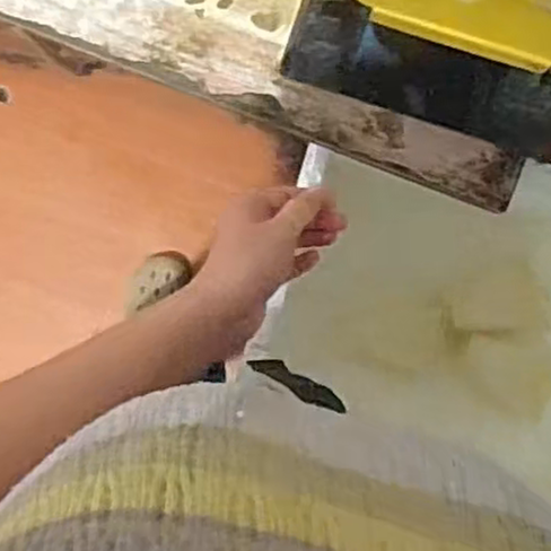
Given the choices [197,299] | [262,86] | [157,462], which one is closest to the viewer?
[157,462]

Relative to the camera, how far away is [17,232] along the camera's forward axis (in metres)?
1.483

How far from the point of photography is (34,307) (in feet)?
5.038

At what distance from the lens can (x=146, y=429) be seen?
318 mm

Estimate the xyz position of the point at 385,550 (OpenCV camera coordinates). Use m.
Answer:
(0.037, 0.093, 0.294)

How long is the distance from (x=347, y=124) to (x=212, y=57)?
5.20 inches

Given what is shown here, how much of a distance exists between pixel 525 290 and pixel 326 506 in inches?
24.72

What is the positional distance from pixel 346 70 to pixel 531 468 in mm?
549

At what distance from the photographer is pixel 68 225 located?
1.487 metres

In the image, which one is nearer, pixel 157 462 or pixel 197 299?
pixel 157 462

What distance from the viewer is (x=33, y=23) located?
704 millimetres

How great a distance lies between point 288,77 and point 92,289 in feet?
3.018

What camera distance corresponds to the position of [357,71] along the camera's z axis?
69.8 cm

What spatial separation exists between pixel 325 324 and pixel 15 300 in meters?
0.832

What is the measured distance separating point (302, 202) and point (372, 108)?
0.217 meters

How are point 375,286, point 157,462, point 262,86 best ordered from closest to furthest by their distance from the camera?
point 157,462, point 262,86, point 375,286

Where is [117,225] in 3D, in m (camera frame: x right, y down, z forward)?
(-0.291, -0.095, 1.485)

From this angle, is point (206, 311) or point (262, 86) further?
point (262, 86)

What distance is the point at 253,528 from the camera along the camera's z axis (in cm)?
28.3

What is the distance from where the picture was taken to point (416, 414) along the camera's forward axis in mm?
918

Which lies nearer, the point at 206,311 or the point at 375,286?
the point at 206,311

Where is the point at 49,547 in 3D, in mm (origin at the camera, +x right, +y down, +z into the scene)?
(-73, 86, 269)

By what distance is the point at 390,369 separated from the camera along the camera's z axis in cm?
91.4
